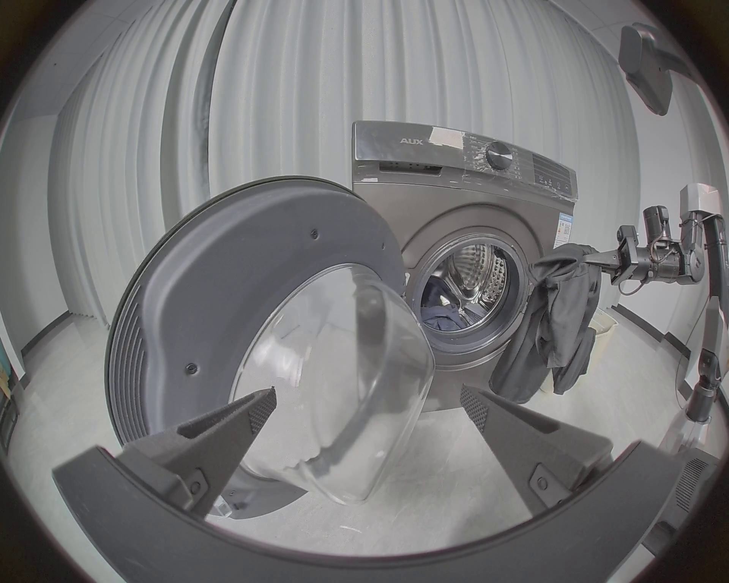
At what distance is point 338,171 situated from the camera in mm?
796

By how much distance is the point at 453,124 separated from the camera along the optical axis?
71.7cm

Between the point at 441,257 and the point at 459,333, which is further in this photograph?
the point at 459,333

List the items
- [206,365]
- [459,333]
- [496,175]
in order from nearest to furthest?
[206,365]
[496,175]
[459,333]

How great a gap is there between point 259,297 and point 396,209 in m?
0.321

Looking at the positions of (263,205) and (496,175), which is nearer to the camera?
(263,205)

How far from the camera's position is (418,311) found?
0.463 meters

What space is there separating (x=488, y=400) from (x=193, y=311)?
5.98 inches

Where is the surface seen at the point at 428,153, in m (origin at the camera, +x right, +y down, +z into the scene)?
(0.121, -0.256, 0.313)

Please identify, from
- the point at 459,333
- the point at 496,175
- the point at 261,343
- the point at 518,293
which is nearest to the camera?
the point at 261,343

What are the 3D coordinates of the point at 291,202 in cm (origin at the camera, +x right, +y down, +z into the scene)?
(-5.2, -6.3, 13.0)

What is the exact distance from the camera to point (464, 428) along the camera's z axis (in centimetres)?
56.5

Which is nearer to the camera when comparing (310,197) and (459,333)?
(310,197)

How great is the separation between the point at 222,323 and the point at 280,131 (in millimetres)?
962

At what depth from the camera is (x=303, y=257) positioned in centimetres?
15.1

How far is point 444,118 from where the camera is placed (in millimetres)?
678

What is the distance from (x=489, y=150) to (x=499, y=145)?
3.1cm

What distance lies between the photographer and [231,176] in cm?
72.3

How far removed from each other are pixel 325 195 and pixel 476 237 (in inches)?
14.45

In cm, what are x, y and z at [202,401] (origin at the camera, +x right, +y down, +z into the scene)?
(-10.1, 6.9, 9.1)

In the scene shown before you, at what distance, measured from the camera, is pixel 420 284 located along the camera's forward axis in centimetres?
43.5

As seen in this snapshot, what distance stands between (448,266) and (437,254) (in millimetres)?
349

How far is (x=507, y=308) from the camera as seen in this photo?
0.492 m
